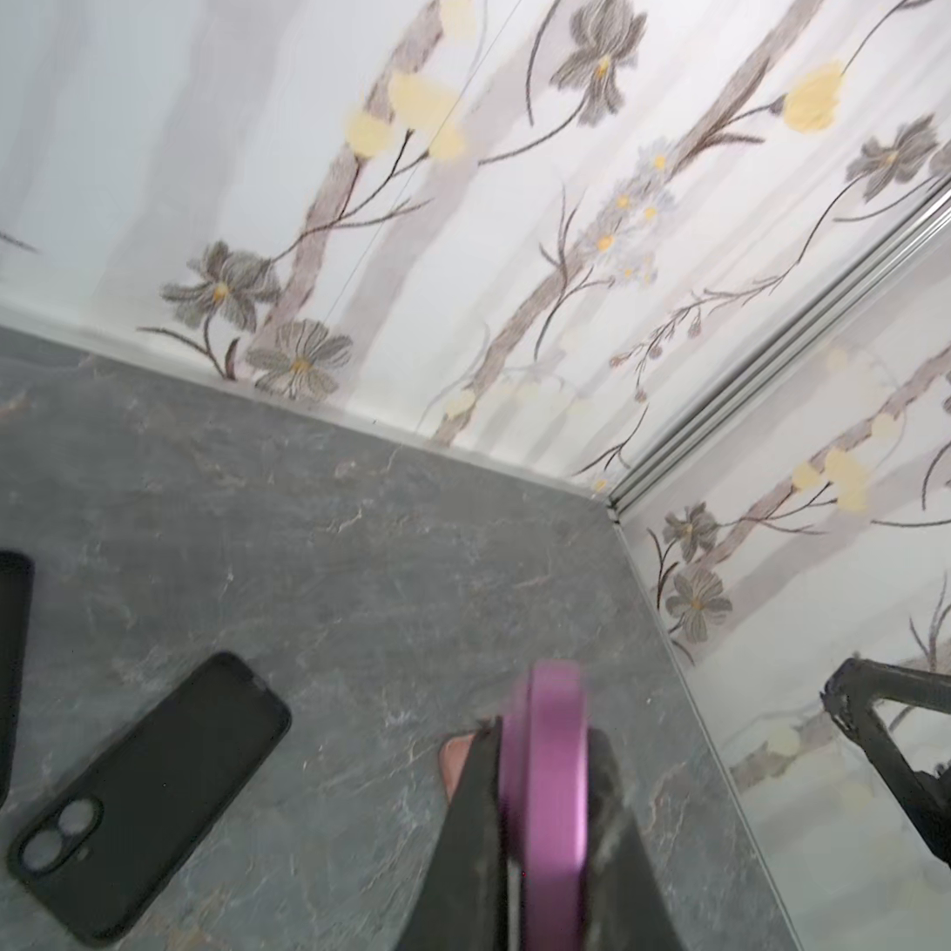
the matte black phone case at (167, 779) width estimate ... 7.5 cm
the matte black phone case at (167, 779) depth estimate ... 35.8 cm
